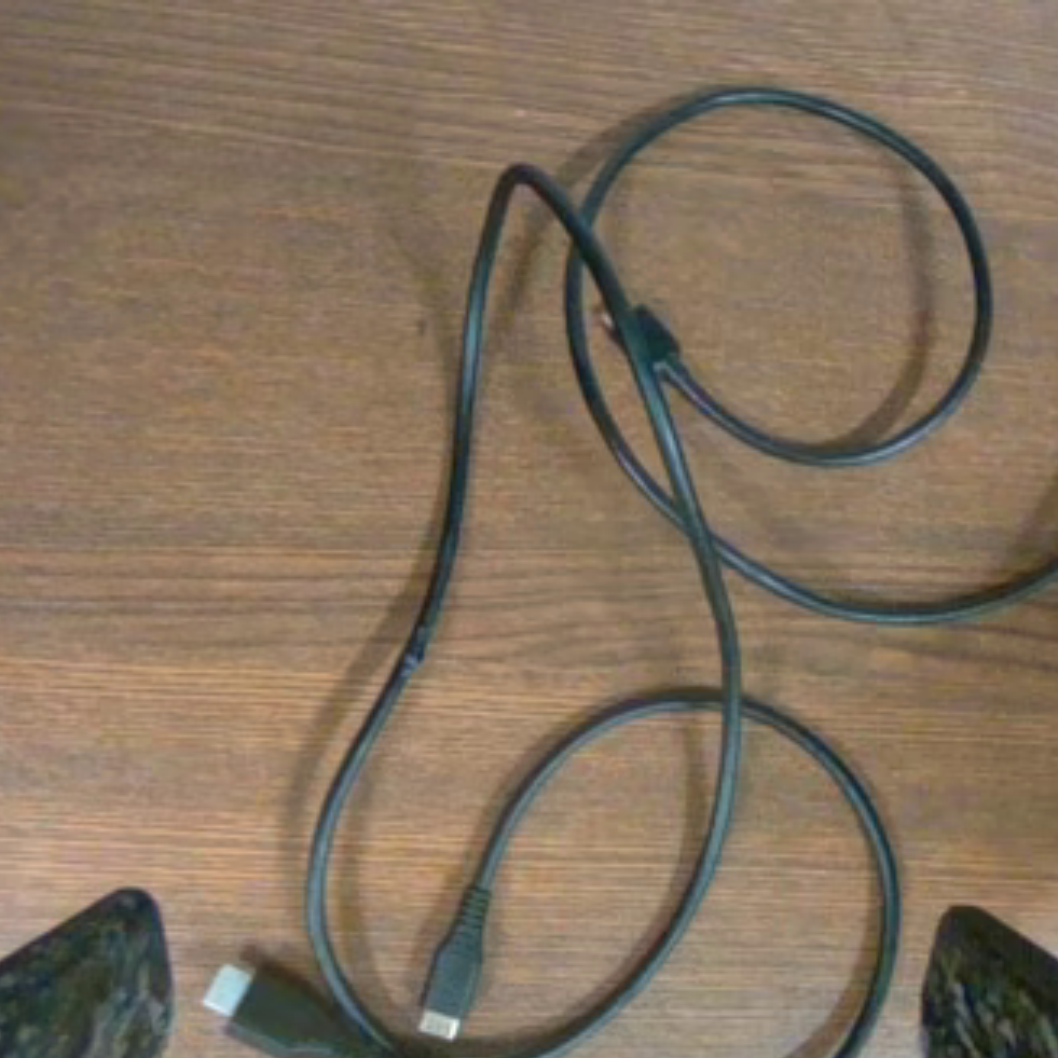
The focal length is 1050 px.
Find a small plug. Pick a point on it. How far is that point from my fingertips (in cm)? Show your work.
Where the fingertips would meet: at (557, 956), depth ≈ 9.5 cm
Small plug: at (454, 969), depth ≈ 32.3 cm
Forward = object depth - fingertip depth = 32.3 - 9.5 = 22.8 cm
Right of the fingertips ≈ -3.4 cm
Down from the fingertips ≈ 8.5 cm
Total distance = √(forward² + right² + down²) = √(22.8² + (-3.4)² + 8.5²) = 24.6 cm
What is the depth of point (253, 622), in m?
0.340
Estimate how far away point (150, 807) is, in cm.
32.9
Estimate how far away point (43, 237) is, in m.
0.351
